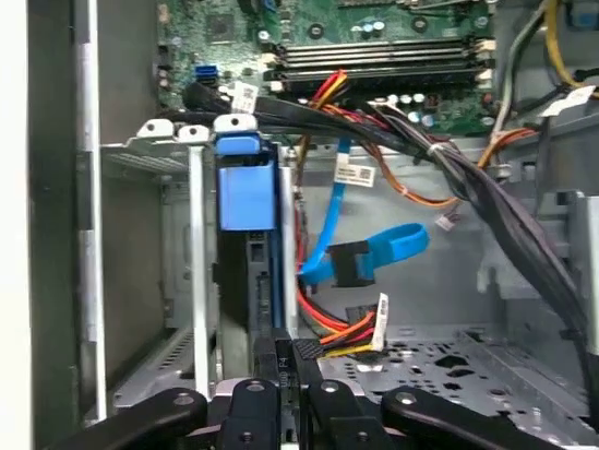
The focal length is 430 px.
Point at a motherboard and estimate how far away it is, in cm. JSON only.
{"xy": [273, 8], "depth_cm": 31.4}
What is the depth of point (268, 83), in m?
0.319
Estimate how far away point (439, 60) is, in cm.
30.6
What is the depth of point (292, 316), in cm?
18.6
